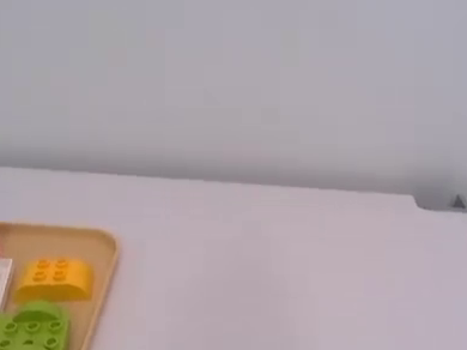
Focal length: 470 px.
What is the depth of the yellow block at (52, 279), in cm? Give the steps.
Actual size ≈ 5.8 cm
Opposite edges: (20, 280), (92, 278)
Size in the image = √((92 − 20)² + (280 − 278)²) = 72 px
Depth = focal length × actual size / size in the image = 470 × 5.8 / 72 = 37.9 cm
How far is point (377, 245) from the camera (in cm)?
49.0
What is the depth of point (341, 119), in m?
0.546
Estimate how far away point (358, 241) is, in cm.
49.4
